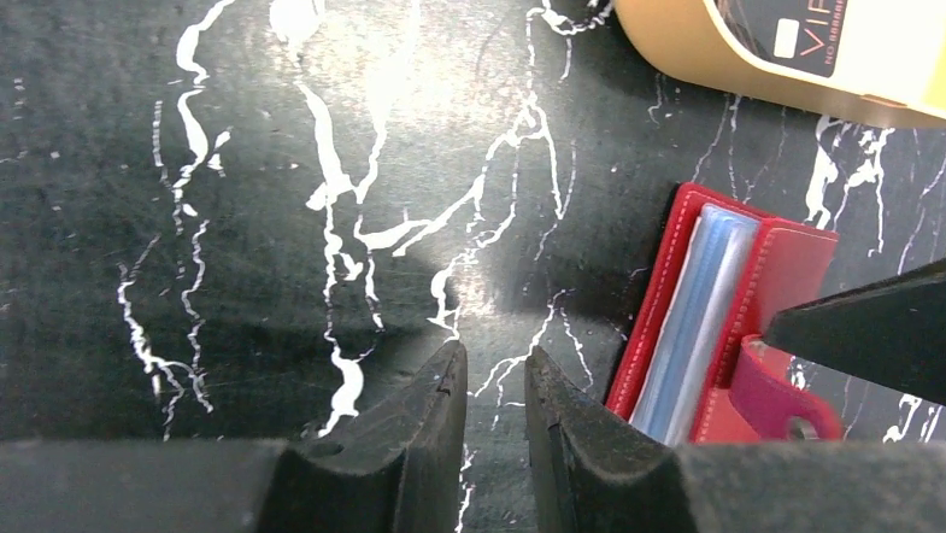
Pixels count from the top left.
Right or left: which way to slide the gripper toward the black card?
right
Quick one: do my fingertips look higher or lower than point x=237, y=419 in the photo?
Higher.
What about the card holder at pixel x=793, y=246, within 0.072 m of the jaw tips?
Nope.
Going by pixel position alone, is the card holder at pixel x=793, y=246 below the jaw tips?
Nope.
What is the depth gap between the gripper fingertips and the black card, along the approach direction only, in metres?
0.087
